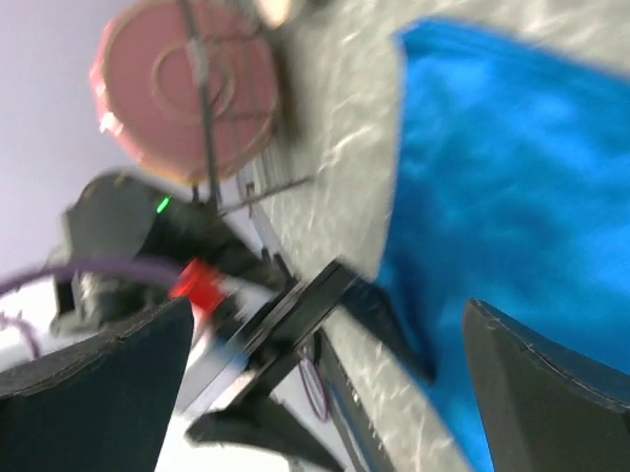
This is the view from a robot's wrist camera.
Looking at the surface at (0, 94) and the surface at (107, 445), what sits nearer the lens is the surface at (107, 445).
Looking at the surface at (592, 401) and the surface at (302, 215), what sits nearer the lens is the surface at (592, 401).
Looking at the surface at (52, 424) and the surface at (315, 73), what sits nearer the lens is the surface at (52, 424).
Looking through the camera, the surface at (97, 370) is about 9.6 cm away.
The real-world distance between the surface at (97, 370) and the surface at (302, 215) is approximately 51.0 cm.
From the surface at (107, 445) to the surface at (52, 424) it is 2.1 cm.
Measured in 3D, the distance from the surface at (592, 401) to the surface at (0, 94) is 83.7 cm.
